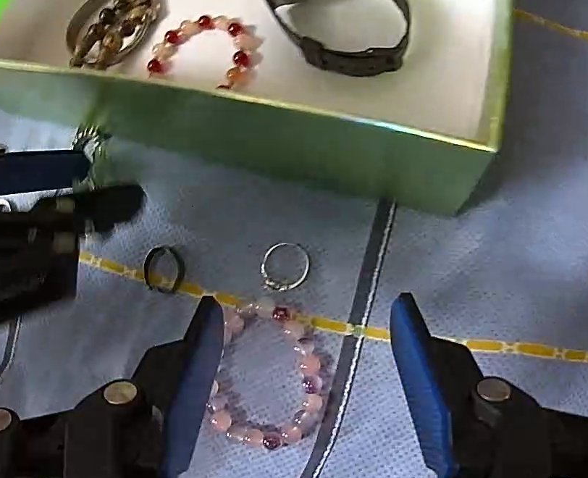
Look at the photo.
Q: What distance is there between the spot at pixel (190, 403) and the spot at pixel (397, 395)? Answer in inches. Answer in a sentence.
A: Taking depth into account, the spot at pixel (190, 403) and the spot at pixel (397, 395) are 3.8 in apart.
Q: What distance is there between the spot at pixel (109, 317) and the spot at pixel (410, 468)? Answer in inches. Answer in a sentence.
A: Taking depth into account, the spot at pixel (109, 317) and the spot at pixel (410, 468) are 5.5 in apart.
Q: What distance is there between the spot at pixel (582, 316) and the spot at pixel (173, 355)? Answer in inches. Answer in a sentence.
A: Taking depth into account, the spot at pixel (582, 316) and the spot at pixel (173, 355) are 5.8 in apart.
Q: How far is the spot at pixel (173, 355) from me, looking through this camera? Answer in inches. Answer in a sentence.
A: The range from the camera to the spot at pixel (173, 355) is 3.6 in.
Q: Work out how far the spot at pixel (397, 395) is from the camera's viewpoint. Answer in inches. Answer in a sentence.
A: The spot at pixel (397, 395) has a depth from the camera of 6.2 in.
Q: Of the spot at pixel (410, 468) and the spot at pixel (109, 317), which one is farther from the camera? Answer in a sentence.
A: Of the spot at pixel (109, 317) and the spot at pixel (410, 468), the one with the larger depth is the spot at pixel (109, 317).
